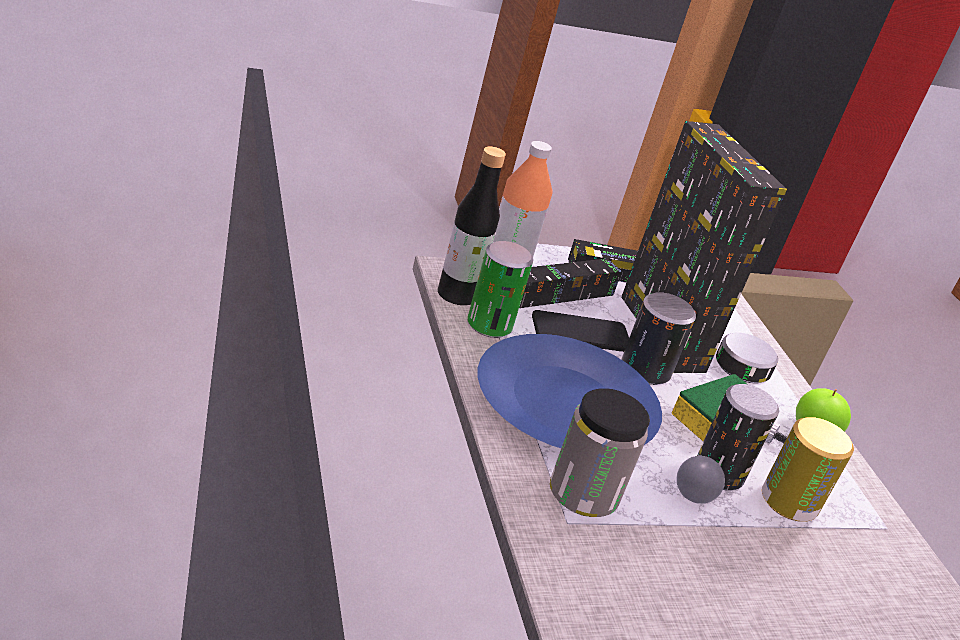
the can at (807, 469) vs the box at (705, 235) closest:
can
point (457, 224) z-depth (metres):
1.45
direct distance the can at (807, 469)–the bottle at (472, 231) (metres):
0.54
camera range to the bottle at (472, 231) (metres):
1.44
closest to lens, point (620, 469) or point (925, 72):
point (620, 469)
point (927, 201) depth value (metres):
5.01
